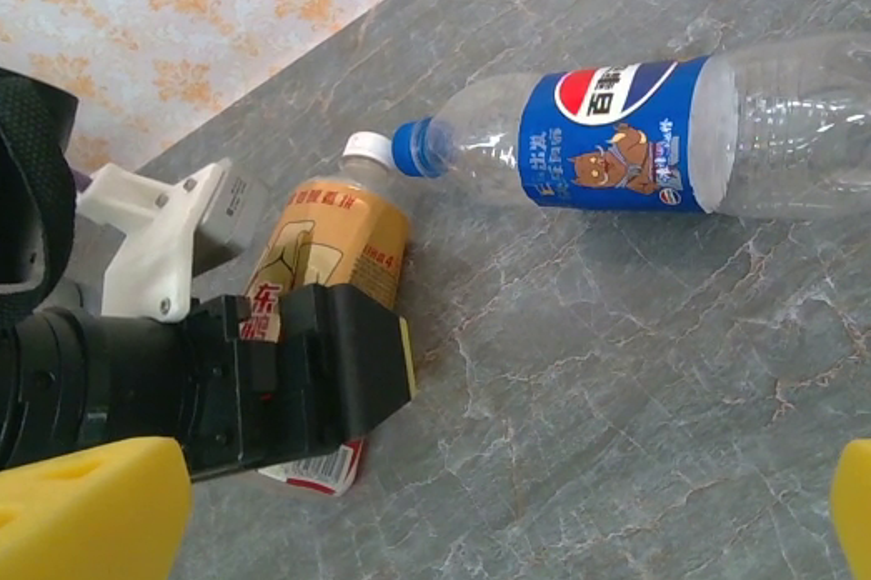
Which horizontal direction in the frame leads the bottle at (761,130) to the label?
left
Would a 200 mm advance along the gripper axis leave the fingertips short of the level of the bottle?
nope
